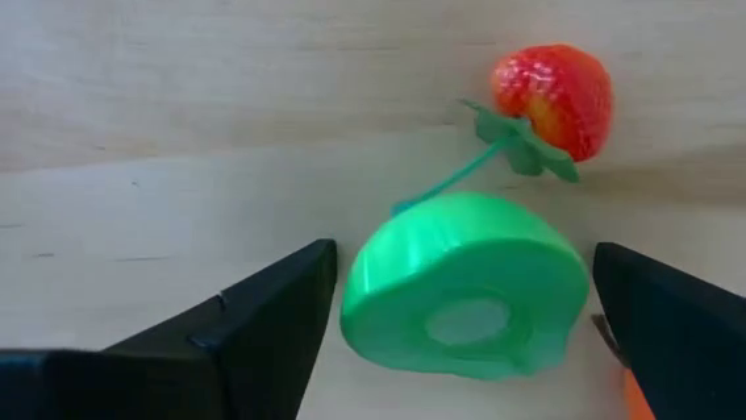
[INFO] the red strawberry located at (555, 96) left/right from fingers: right: 2 cm
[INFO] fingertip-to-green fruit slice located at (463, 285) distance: 2 cm
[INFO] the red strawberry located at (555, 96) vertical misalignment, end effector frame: up: 4 cm
